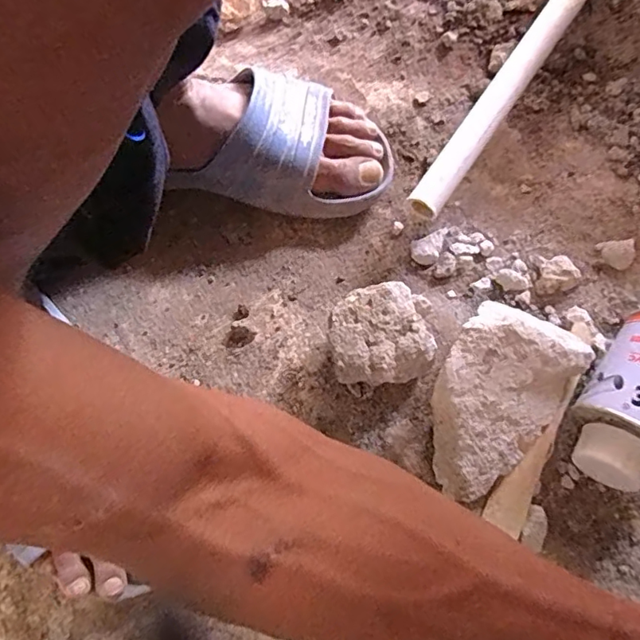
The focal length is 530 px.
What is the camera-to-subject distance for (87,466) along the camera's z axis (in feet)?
0.45

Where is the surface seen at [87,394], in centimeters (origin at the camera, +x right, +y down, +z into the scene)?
(-6.1, 2.0, 14.0)

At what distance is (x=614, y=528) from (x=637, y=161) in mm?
301

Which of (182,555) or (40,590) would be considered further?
(40,590)

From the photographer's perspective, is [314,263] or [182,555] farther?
[314,263]

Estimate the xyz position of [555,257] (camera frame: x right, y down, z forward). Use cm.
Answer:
(18.3, -4.9, 41.3)

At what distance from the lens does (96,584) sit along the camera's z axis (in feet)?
1.05

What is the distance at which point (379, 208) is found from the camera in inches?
17.99

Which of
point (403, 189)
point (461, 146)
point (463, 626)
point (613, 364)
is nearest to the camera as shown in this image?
point (463, 626)

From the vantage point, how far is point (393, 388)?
395mm

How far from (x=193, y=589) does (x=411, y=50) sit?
1.629 ft

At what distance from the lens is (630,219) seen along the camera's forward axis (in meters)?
0.43

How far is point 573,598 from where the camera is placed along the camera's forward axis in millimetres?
232

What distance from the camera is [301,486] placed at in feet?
0.66

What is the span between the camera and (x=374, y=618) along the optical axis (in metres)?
0.19

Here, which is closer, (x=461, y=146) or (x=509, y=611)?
(x=509, y=611)

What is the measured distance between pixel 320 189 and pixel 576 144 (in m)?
0.24

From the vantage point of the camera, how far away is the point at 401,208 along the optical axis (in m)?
0.46

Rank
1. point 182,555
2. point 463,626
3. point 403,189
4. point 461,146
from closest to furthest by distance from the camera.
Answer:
point 182,555 → point 463,626 → point 461,146 → point 403,189

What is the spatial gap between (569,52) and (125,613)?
584 millimetres

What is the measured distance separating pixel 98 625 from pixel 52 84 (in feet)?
1.08

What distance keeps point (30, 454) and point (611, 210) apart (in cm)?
45.7

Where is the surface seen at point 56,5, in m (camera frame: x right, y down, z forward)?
(-0.058, -0.069, 0.116)
